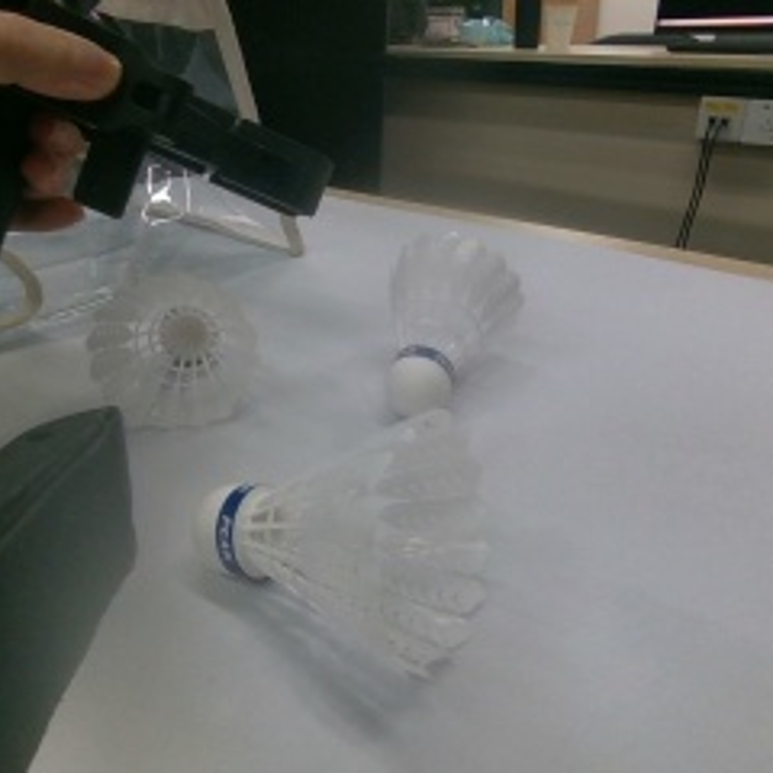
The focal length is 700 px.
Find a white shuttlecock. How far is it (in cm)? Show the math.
Pixel: (455, 285)
Edge pixels: (394, 323), (507, 323)
Apparent span = 507 - 394 = 113 px
Real span: about 5.0 cm
Distance from the camera = focal length * real span / apparent span = 700 * 5.0 / 113 = 31.0 cm
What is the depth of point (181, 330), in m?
0.28
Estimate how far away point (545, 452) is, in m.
0.26
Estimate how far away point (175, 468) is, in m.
0.25
